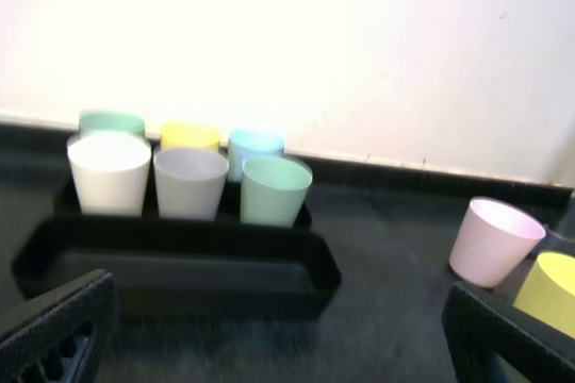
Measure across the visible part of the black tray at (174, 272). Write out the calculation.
Real size ≈ 25.7 cm
Opposite edges: (12, 262), (340, 275)
Size in pixels = √((340 − 12)² + (275 − 262)²) = 328 px
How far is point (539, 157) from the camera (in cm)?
59.4
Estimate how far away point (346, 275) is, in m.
0.371
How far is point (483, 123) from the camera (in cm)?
54.1
